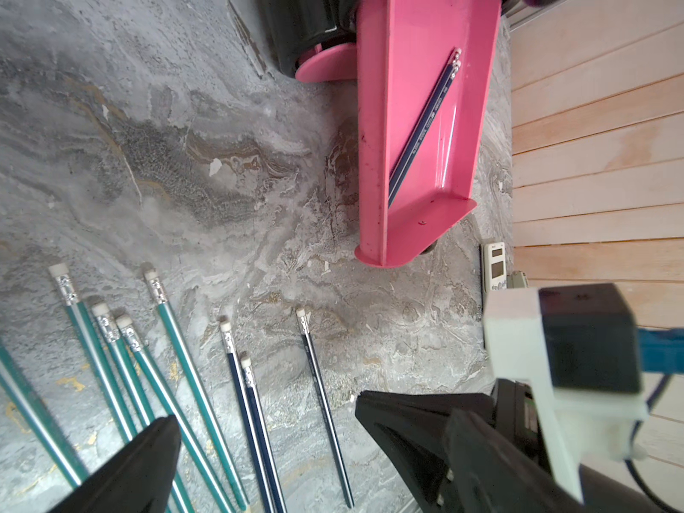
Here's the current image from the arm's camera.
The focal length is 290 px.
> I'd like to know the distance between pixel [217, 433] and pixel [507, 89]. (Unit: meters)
0.725 meters.
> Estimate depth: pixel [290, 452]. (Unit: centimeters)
22.1 centimeters.
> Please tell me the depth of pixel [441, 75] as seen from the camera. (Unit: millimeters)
266 millimeters.
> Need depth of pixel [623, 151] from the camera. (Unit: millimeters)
558 millimeters.
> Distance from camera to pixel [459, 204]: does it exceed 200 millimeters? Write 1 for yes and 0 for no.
1
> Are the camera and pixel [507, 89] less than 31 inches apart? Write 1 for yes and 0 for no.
1
